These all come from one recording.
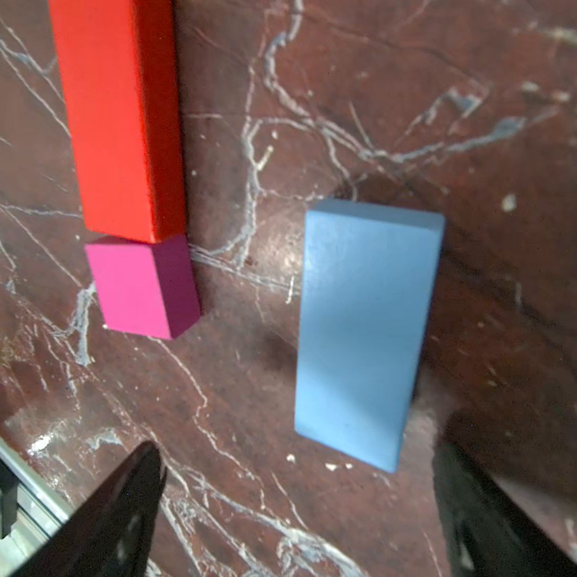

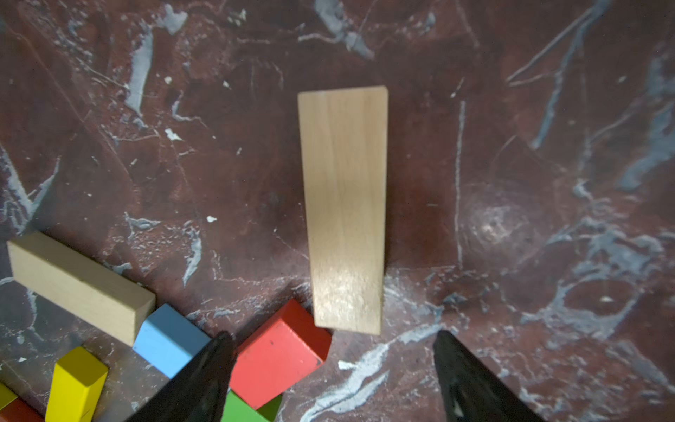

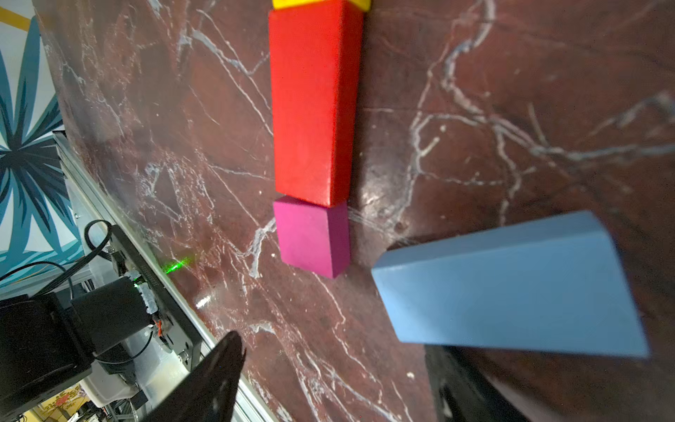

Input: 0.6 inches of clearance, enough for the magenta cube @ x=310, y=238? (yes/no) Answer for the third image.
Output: no
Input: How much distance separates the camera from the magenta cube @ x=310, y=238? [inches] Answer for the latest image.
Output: I'd estimate 3.9 inches.
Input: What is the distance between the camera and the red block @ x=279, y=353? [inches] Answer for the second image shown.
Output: Estimated at 4.6 inches.
